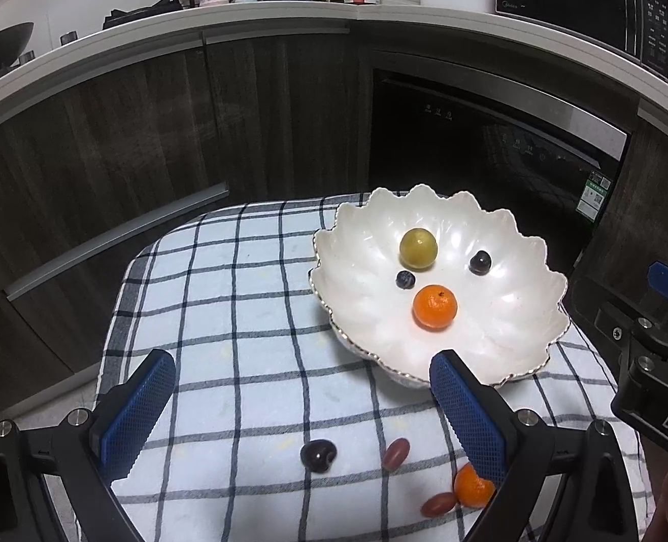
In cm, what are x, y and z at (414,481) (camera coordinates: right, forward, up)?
(7.2, 21.1, -17.5)

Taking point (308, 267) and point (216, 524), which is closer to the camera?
point (216, 524)

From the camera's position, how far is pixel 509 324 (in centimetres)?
31.3

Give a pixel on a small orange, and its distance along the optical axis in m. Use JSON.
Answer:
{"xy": [472, 485], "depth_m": 0.179}

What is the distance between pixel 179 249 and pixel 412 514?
0.426m

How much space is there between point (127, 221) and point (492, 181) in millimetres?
770

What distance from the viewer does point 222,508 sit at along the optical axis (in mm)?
184

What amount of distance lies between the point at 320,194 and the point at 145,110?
52.7 cm

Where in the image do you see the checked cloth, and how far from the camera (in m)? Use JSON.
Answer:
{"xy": [225, 304], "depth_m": 0.341}

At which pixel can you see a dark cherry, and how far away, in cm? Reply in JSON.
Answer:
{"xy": [318, 454], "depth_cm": 21.2}

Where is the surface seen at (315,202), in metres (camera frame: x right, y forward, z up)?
(-0.029, 0.501, 0.113)

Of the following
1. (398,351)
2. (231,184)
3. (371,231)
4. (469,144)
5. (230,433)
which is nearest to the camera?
(230,433)

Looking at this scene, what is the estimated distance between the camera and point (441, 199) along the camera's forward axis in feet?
1.332

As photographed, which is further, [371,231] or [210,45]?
[210,45]

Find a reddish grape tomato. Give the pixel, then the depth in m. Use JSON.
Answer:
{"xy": [395, 454], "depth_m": 0.218}

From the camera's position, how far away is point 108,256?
539mm

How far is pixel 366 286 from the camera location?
14.24 inches

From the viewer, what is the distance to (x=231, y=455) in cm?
22.1

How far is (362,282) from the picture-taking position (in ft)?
1.196

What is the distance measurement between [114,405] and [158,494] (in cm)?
21.0

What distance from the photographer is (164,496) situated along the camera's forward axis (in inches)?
7.12
